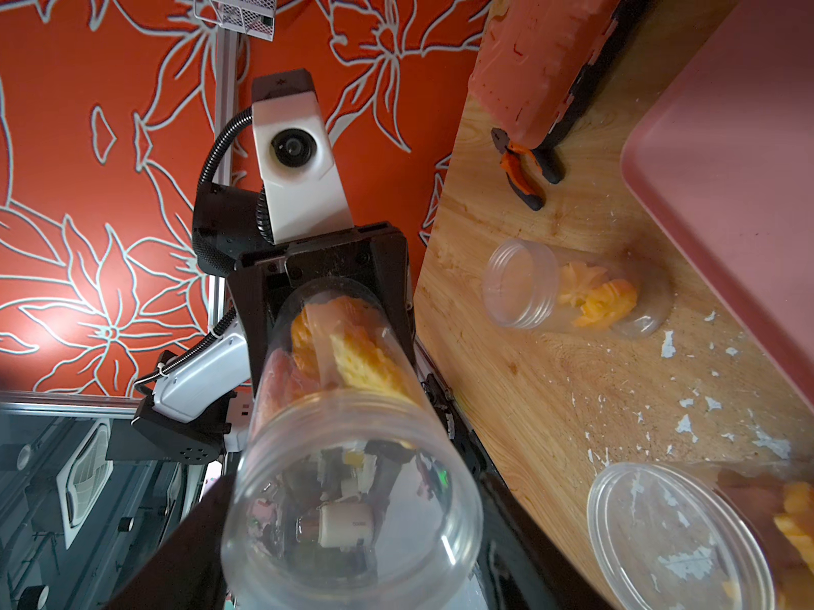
Which side of centre, right or left, is the only one the jar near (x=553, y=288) is absent from?
Answer:
left
The jar sits toward which compass direction, east or west, if this photo was taken with the camera level and looking north?
Answer:
east
